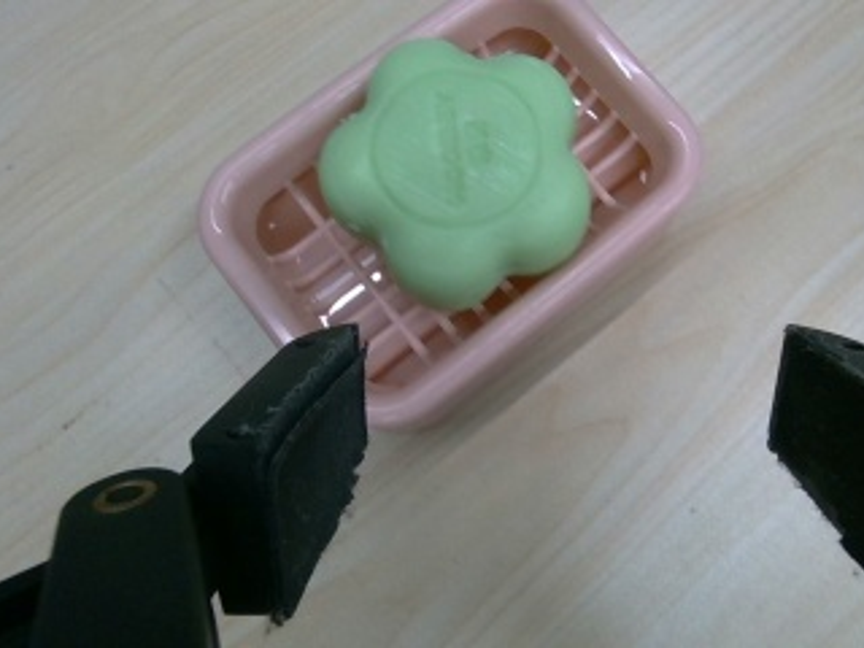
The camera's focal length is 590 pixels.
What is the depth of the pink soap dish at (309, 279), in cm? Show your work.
True size: about 12.2 cm
Edge pixels: (274, 336), (627, 51)
Apparent size = sqrt((627 - 274)^2 + (336 - 51)^2) = 454 px
Distance = focal length * true size / apparent size = 590 * 12.2 / 454 = 15.9 cm
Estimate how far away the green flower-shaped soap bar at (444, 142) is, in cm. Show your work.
True size: about 6.3 cm
Edge pixels: (377, 72), (560, 263)
Apparent size = sqrt((560 - 377)^2 + (263 - 72)^2) = 265 px
Distance = focal length * true size / apparent size = 590 * 6.3 / 265 = 14.0 cm
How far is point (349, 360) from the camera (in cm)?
8.6
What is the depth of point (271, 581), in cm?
6.8
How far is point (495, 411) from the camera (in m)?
0.18
